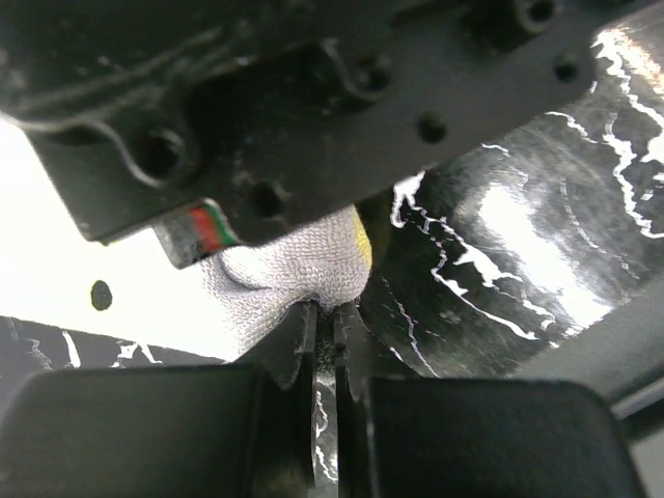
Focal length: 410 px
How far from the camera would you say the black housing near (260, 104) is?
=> Around 3.9 centimeters.
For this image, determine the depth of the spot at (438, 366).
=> Depth: 15.6 centimeters.
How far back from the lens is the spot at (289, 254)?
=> Roughly 11.9 centimeters from the viewpoint.
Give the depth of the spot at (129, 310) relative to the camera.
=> Around 17.6 centimeters.
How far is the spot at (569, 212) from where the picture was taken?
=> Close to 13.5 centimeters.
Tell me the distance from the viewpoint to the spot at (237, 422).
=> That's 4.5 centimeters.
